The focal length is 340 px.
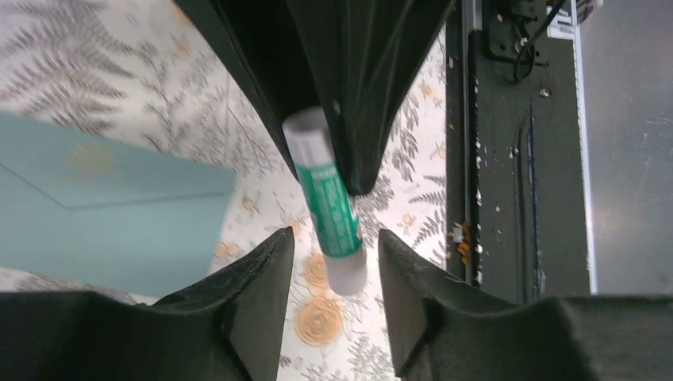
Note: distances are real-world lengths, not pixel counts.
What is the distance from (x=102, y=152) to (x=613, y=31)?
1.752ft

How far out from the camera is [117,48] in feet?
0.92

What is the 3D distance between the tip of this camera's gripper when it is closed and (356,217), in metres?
0.02

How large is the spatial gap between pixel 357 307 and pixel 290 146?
0.21 metres

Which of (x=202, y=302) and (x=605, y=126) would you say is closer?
(x=202, y=302)

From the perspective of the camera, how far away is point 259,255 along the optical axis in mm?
109

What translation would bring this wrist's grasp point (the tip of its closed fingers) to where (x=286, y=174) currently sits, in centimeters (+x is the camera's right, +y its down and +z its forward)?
(-4.2, -3.6, 14.3)

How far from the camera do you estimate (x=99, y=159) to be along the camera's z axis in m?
0.27

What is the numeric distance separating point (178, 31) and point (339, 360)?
31.0cm

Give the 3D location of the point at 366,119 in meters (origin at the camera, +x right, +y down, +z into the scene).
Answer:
(0.009, -0.024, 0.109)

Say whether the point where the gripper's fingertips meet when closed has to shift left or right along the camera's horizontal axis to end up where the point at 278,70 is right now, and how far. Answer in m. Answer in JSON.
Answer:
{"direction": "left", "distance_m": 0.017}

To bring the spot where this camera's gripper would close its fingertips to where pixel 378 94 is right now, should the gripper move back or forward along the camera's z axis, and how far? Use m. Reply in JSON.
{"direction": "back", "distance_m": 0.038}

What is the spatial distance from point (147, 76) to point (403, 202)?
0.801 ft

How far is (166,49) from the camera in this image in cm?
28.8

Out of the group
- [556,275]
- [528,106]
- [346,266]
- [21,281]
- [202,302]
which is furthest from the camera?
[528,106]

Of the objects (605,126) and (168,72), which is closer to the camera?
(168,72)

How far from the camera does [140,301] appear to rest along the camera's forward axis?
10.14 inches

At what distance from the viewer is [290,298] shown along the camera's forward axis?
0.917 ft

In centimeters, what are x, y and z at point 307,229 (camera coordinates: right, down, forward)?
(-2.6, 3.0, 29.0)

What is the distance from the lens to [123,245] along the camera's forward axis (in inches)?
10.26

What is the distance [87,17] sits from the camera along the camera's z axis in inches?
10.99

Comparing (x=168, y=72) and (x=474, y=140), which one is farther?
(x=474, y=140)

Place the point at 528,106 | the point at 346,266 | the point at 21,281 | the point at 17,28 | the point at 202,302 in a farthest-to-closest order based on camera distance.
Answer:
the point at 528,106 > the point at 17,28 > the point at 21,281 > the point at 346,266 > the point at 202,302

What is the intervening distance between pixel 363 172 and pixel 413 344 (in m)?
0.06

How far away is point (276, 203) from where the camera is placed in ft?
0.94

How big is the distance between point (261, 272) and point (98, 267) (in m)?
0.23

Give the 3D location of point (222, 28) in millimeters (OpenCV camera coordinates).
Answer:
(-33, -46, 95)
